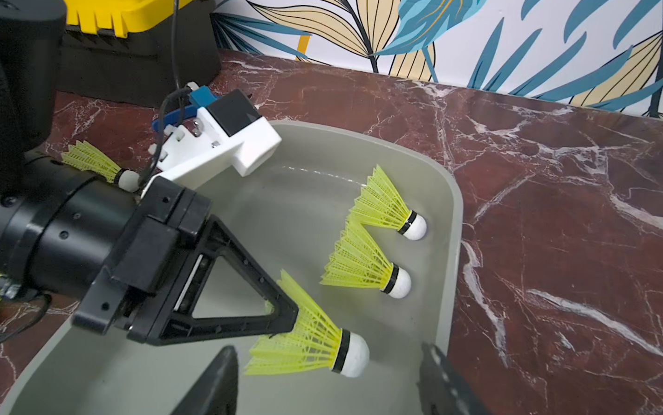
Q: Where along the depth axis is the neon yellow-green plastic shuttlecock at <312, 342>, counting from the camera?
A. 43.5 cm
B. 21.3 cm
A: B
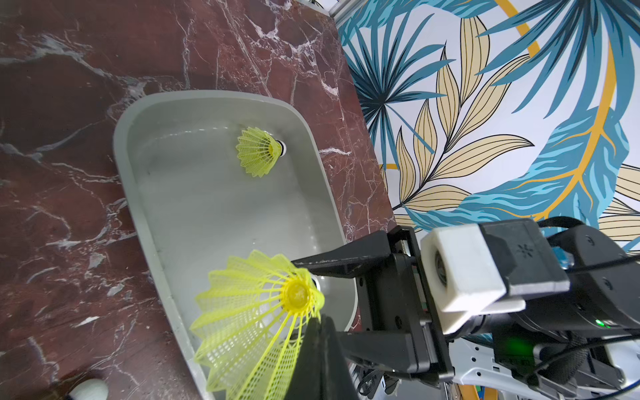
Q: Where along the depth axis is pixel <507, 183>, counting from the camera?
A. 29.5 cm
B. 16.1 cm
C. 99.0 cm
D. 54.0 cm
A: D
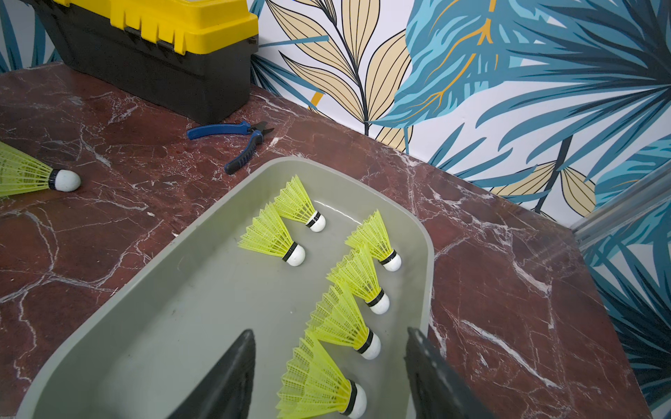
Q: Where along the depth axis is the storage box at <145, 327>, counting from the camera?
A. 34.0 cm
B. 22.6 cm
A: B
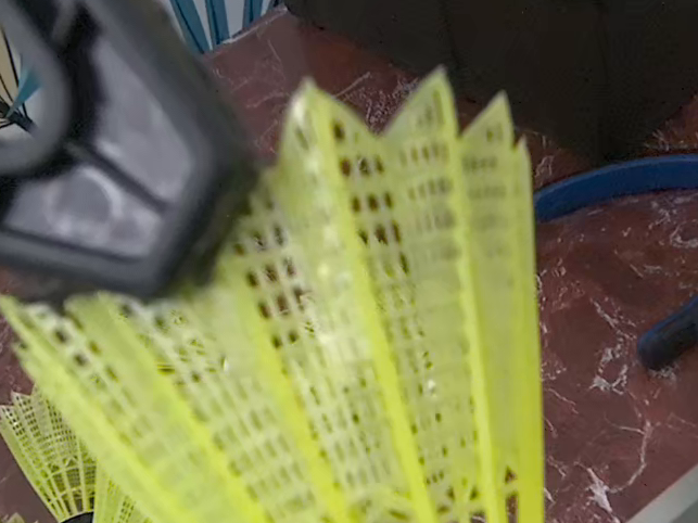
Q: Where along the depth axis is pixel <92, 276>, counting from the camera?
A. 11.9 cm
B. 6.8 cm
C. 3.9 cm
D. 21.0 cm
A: B
